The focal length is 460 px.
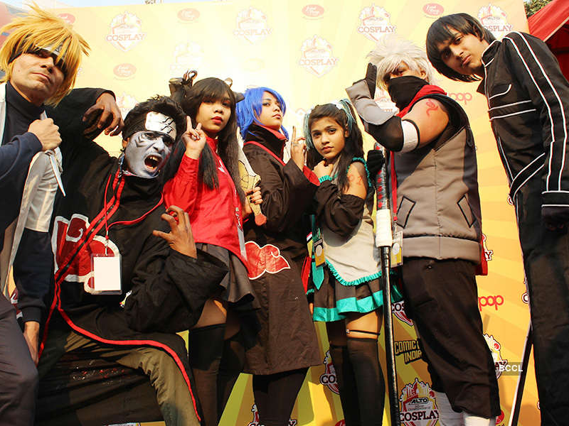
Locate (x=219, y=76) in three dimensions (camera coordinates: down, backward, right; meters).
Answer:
(-1.15, -3.83, -0.55)

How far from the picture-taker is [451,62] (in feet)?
7.57

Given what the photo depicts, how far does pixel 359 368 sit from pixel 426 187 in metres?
0.98

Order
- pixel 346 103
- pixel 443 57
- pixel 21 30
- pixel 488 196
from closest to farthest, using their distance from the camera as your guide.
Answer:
pixel 21 30
pixel 443 57
pixel 346 103
pixel 488 196

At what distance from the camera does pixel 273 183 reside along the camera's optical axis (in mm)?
2497

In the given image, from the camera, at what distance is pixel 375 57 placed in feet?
8.55

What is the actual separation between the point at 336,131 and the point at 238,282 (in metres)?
1.13

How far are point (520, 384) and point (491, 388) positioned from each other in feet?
0.72

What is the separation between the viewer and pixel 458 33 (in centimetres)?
225

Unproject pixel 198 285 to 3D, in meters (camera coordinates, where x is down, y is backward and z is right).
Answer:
(0.30, -1.90, -0.36)

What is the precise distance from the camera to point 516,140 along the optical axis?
6.66ft

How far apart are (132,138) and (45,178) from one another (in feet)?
1.42

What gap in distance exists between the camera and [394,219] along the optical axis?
231 cm

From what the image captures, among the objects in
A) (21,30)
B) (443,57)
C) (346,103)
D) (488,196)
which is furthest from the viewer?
(488,196)

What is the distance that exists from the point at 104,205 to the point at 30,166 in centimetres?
35

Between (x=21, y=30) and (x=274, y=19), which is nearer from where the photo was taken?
(x=21, y=30)

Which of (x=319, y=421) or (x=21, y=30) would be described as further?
(x=319, y=421)

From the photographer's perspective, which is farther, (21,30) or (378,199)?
(378,199)

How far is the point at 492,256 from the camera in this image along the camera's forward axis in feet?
11.7

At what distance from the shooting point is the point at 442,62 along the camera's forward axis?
2.36m

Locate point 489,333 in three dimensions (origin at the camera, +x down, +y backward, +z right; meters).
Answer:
(0.90, -3.44, 1.52)

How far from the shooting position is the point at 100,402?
1.94 m

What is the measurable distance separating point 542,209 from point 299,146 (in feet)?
3.88
